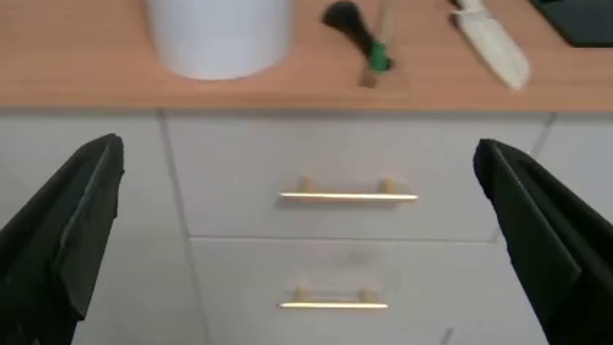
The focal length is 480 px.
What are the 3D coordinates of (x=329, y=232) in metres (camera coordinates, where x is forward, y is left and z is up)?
(0.595, -0.028, -0.075)

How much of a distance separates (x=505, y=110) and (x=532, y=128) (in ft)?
0.155

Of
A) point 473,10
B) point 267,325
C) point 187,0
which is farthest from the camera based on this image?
point 267,325

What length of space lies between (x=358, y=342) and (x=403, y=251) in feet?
0.914

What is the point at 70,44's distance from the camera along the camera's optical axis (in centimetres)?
47.9

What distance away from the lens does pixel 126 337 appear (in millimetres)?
841

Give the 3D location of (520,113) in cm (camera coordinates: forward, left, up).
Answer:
(46.2, -20.2, 5.6)

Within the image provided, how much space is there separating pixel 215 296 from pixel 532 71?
51.4 centimetres

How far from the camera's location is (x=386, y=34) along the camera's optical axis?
50.1 centimetres

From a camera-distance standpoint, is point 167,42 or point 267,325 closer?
point 167,42

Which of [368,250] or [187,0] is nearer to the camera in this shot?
[187,0]

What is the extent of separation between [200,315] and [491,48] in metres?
0.573

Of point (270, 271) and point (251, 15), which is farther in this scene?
point (270, 271)

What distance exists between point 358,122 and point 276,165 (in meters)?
0.103

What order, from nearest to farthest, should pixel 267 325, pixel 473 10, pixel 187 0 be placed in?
1. pixel 187 0
2. pixel 473 10
3. pixel 267 325

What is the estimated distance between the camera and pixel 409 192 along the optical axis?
1.778ft

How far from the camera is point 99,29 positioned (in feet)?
1.650

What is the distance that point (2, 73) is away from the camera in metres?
0.438

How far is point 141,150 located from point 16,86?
0.131 metres

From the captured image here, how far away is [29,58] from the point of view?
45.9 centimetres

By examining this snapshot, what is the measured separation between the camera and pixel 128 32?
0.498 meters

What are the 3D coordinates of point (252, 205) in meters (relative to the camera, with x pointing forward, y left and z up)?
(0.554, 0.064, -0.038)

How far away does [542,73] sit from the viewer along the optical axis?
481 millimetres
